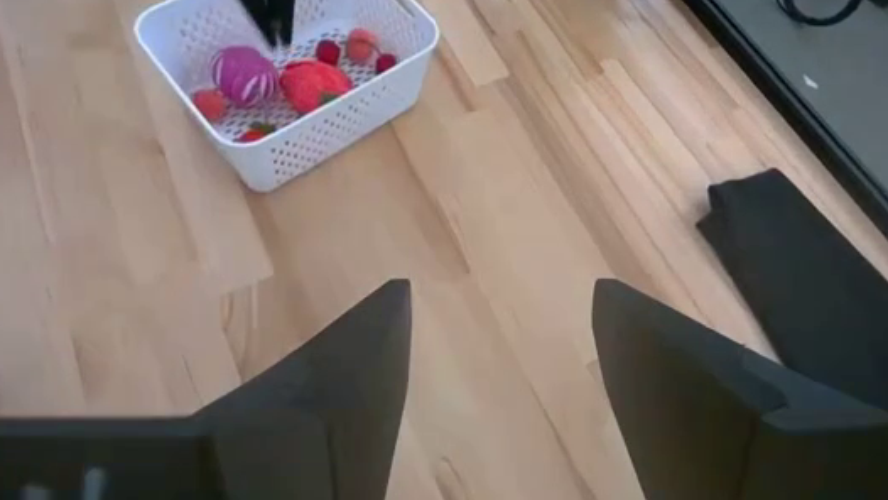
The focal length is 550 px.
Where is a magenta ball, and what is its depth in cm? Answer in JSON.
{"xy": [243, 71], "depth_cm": 43.6}
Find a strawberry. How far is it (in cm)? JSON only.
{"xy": [330, 53], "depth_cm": 49.6}
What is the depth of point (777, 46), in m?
1.898
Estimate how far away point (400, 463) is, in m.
0.370
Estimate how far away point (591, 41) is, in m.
0.581
